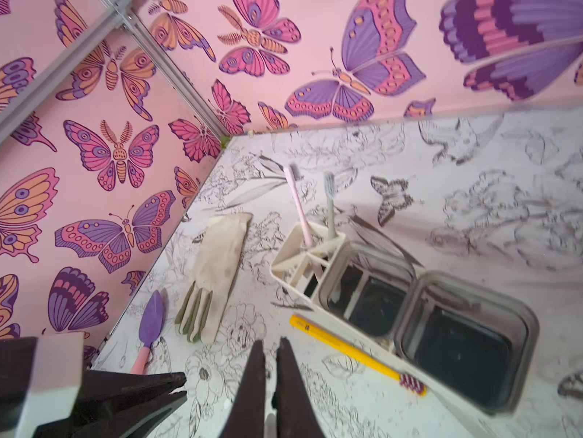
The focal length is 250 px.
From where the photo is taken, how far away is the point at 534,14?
324 mm

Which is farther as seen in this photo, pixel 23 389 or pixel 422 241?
pixel 422 241

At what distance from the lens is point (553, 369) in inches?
9.79

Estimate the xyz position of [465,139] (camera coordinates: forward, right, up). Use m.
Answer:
(0.401, 0.264, 0.113)

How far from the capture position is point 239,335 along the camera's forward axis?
408 mm

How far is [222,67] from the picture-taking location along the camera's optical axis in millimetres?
594

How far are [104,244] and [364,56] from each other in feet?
2.336

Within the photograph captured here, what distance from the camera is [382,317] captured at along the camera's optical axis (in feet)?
1.017

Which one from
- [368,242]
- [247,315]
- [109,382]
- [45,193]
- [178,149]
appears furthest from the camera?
[178,149]

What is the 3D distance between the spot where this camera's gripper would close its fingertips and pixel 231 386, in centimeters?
34.4

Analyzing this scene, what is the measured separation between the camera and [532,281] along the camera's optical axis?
0.286 metres

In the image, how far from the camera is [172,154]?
0.707 meters

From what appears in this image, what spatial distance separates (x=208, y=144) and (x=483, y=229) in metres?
0.740

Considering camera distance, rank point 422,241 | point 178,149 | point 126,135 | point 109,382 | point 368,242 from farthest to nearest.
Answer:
1. point 178,149
2. point 126,135
3. point 368,242
4. point 422,241
5. point 109,382

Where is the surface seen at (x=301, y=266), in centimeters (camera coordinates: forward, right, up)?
(28.5, 1.0, -5.0)

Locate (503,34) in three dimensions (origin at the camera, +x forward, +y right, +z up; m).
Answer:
(0.350, 0.281, 0.229)

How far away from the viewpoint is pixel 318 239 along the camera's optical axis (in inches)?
12.03

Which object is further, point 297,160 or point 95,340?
point 95,340

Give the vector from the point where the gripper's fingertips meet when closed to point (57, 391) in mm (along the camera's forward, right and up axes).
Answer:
(15, -105, -29)

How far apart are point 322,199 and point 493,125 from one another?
10.69 inches

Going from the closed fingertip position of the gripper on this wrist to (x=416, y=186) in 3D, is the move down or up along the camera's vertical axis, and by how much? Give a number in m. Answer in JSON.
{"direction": "up", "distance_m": 0.096}

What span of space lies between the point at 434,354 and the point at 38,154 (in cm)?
76.4

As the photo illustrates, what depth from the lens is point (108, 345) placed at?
550mm

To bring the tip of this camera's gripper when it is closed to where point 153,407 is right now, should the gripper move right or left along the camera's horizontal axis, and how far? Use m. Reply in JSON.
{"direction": "left", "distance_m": 0.098}

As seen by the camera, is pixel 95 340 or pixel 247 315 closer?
pixel 247 315

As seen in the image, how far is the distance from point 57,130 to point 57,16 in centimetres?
21.9

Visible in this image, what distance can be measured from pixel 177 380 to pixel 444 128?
0.492 metres
